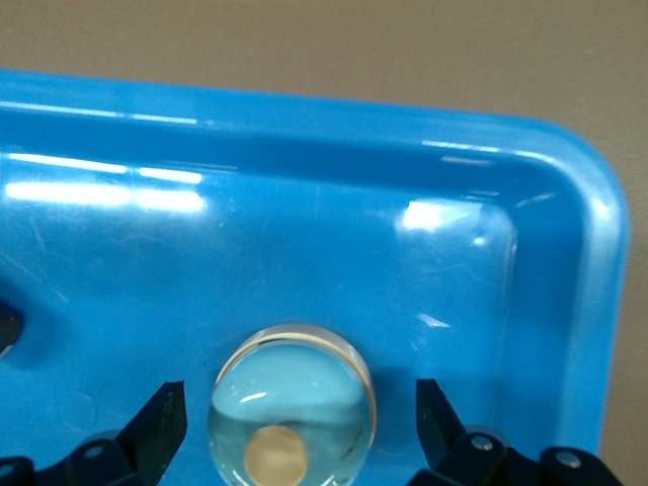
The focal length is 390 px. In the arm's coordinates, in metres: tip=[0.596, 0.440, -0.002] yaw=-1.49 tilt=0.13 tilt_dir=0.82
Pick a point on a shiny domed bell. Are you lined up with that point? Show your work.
Shiny domed bell: at (292, 400)
Going straight down, the gripper lands at: (300, 387)
Error right in the picture ≈ 0.003 m
Error up in the picture ≈ 0.011 m (measured parallel to the ground, though from here the point appears below the landing spot)
Picture right, in the arm's axes = (cos(yaw), sin(yaw)) = (cos(-1.49), sin(-1.49)) = (0.081, -0.997)
Picture up, in the arm's axes = (-sin(yaw), cos(yaw)) = (0.997, 0.081)
Move = error right × picture right + error up × picture up = 0.003 × (0.081, -0.997) + 0.011 × (0.997, 0.081) = (0.011, -0.002) m
Target = tip + move = (0.596, 0.440) + (0.011, -0.002) = (0.607, 0.438) m
Length of the move = √(0.011² + (-0.002)²) = 0.011 m
Lined up (within 0.02 m)? 0.011 < 0.02, so yes
